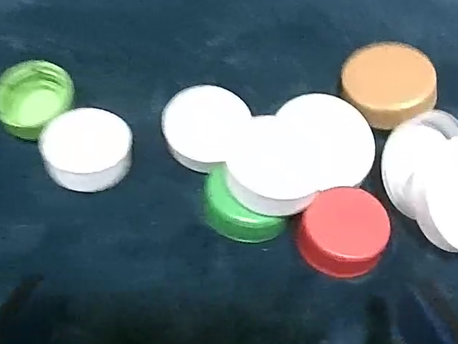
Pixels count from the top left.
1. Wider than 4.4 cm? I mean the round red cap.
no
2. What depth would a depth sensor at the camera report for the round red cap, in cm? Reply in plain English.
About 13.7 cm.
